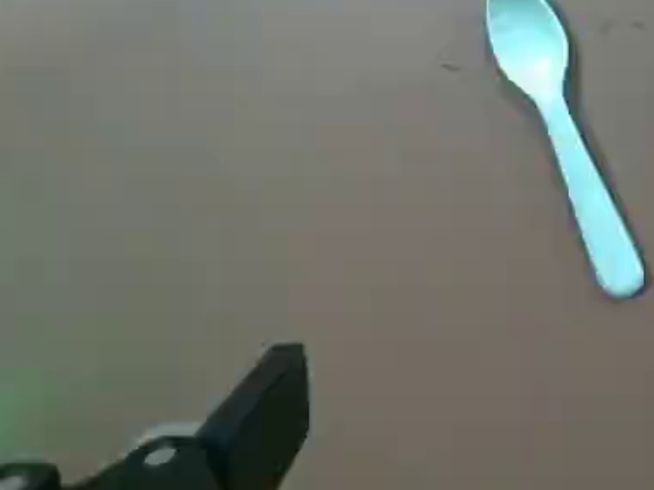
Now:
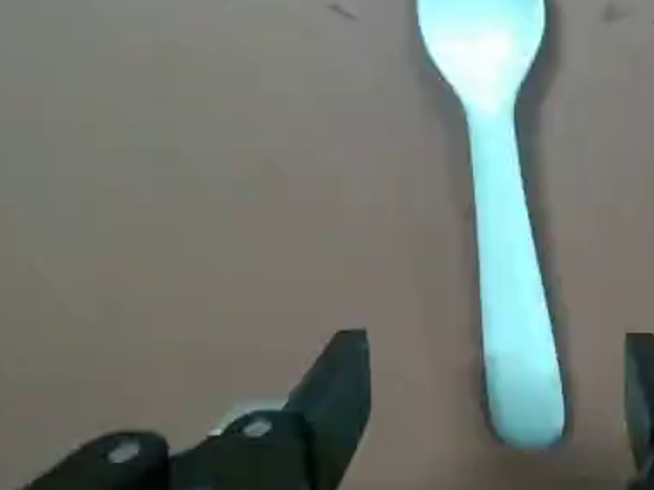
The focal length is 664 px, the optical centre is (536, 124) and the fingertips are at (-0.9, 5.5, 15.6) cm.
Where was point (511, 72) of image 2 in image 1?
[556, 76]
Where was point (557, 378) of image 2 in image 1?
[631, 245]
